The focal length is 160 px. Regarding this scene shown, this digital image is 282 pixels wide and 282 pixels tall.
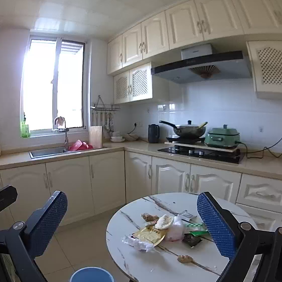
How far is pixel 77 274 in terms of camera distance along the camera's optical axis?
55.5cm

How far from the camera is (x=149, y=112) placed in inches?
81.85

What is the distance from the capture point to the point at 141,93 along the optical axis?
175.4cm

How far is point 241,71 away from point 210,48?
320 millimetres

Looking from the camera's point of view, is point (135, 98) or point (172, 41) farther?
point (135, 98)

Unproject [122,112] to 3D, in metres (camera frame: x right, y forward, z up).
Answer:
(-0.265, 2.235, 0.420)

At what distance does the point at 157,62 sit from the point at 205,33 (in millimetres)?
702

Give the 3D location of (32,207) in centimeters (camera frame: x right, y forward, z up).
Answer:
(-90.7, 98.5, -55.5)

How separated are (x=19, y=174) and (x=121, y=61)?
1.684 metres

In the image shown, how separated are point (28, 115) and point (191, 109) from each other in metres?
1.860

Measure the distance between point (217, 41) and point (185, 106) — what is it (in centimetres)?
84.4

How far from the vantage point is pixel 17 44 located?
1.125 m

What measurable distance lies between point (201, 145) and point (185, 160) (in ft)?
0.573

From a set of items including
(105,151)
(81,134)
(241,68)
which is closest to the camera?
(241,68)

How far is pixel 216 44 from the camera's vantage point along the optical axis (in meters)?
0.978

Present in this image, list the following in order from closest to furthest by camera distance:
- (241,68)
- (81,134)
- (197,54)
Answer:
(241,68) < (197,54) < (81,134)

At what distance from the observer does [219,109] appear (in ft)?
4.563

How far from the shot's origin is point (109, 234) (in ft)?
1.383

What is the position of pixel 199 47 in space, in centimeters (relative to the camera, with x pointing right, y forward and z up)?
(49.8, 105.6, 77.5)

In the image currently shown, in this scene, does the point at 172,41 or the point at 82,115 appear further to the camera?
the point at 82,115

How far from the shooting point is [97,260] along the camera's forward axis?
92.5 cm

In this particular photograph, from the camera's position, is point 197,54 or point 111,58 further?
point 111,58

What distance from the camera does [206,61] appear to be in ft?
3.178
